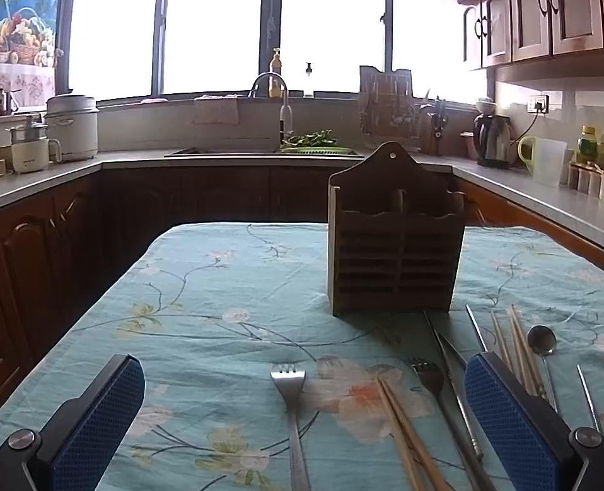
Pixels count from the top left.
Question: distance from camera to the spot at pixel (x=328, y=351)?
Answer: 0.36 m

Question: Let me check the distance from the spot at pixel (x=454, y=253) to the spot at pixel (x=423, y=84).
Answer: 1.94 m

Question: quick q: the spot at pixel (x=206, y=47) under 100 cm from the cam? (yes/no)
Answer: No

